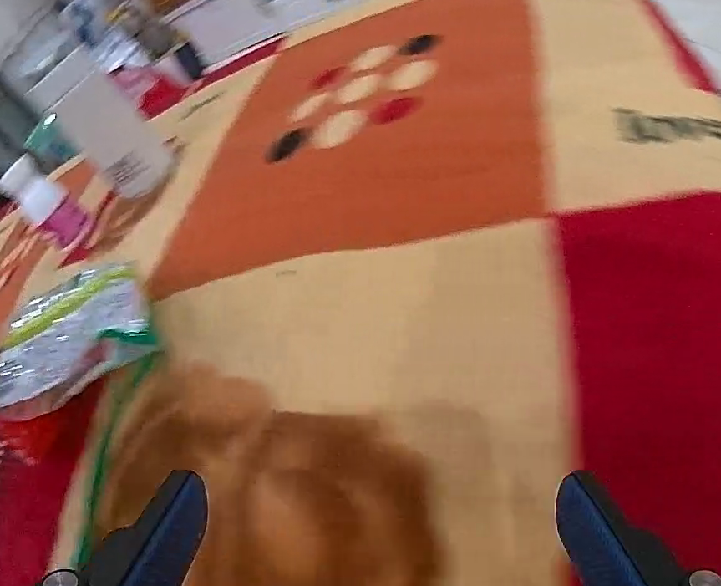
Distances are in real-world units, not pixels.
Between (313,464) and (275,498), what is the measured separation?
2.1cm

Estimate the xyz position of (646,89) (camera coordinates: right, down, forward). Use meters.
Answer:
(0.149, -0.111, 0.228)

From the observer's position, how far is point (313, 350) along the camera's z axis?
22.2 cm

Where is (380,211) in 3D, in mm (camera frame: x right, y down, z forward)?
(10, -41, 257)

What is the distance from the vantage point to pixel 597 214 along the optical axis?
0.639 feet

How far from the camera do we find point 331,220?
0.271 m

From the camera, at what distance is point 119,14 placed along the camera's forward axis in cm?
190.1

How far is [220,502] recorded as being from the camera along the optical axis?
0.195 m

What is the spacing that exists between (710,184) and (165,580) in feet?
0.755

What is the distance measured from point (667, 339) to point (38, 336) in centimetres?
30.3

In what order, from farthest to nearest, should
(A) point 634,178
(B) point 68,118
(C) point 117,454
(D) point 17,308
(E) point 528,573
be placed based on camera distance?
(D) point 17,308 > (B) point 68,118 > (C) point 117,454 > (A) point 634,178 > (E) point 528,573

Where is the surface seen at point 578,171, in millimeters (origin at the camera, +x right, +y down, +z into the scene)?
(97, -56, 213)

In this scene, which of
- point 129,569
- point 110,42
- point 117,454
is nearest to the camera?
point 129,569

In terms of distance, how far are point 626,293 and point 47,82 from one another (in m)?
0.436

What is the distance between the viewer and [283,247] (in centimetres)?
27.6

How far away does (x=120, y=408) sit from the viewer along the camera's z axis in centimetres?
26.5

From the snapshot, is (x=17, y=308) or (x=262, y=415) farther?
(x=17, y=308)

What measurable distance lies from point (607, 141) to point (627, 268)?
0.076 metres

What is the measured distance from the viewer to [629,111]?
22.1 centimetres

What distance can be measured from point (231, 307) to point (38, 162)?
2.586 metres

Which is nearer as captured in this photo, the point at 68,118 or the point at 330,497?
the point at 330,497

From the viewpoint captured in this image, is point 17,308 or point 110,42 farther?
point 110,42

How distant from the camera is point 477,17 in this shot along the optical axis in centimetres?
36.2
